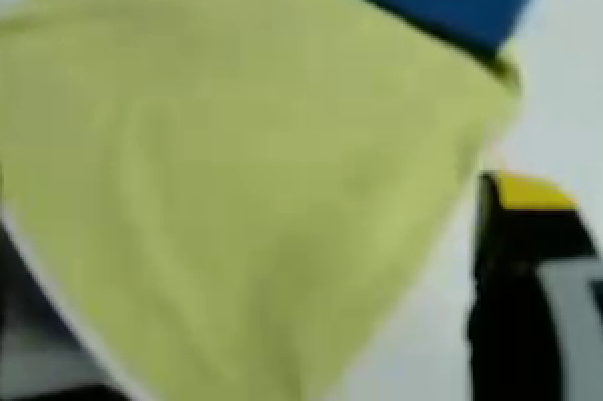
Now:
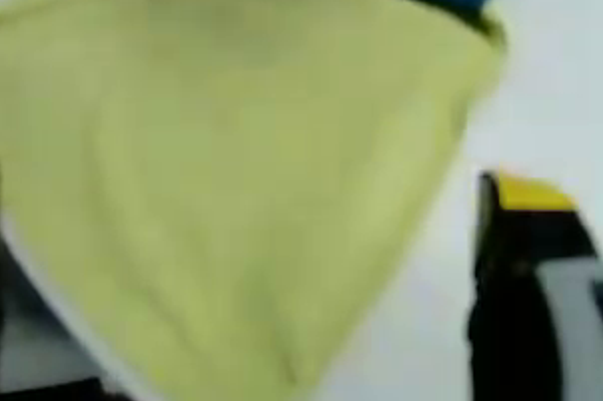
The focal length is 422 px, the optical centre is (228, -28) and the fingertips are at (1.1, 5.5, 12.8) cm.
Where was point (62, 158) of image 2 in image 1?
[74, 168]
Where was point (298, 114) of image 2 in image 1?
[310, 141]
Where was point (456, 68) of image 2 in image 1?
[469, 106]
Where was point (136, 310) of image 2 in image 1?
[143, 317]
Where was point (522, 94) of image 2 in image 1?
[535, 134]
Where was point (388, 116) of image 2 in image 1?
[399, 150]
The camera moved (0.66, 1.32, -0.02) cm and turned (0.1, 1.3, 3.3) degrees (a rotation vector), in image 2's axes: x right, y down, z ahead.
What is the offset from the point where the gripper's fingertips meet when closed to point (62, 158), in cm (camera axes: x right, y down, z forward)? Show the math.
In image 1: (74, 168)
Lens distortion: too large to triangulate
Estimated depth ~ 20.9 cm
Right of the camera ~ -9.4 cm
Down from the camera ~ 10.5 cm
Offset = (right, down, depth) - fingertips = (-9.4, 10.5, 20.9) - (1.1, 5.5, 12.8) = (-10.5, 5.0, 8.1) cm
Would closing now pinch that exact spot? no
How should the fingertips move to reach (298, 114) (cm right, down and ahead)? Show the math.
In image 1: (310, 141)
Lens distortion: too large to triangulate
Estimated depth ~ 19.7 cm
Right of the camera ~ 3.4 cm
Down from the camera ~ 7.0 cm
Offset = (right, down, depth) - fingertips = (3.4, 7.0, 19.7) - (1.1, 5.5, 12.8) = (2.3, 1.5, 6.9) cm
Would closing now pinch that exact spot? no
